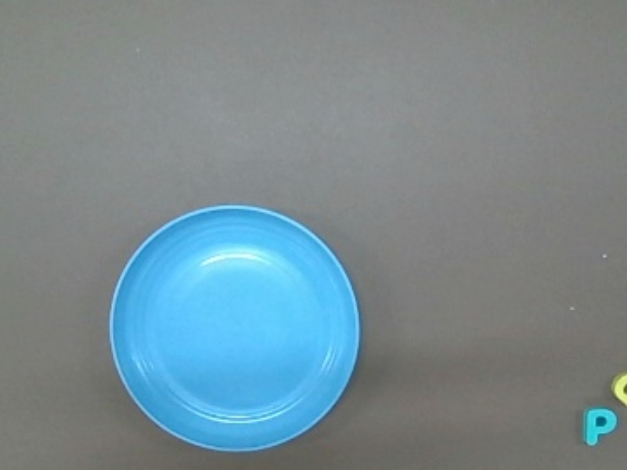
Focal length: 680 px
<question>Can the hand, opened 500 millimetres, get around the blue plate at pixel (234,303)? Reply YES or NO.</question>
<answer>YES</answer>
<question>How far from the camera would you say the blue plate at pixel (234,303) is (mm)? Leave out the unit.</question>
<answer>551</answer>
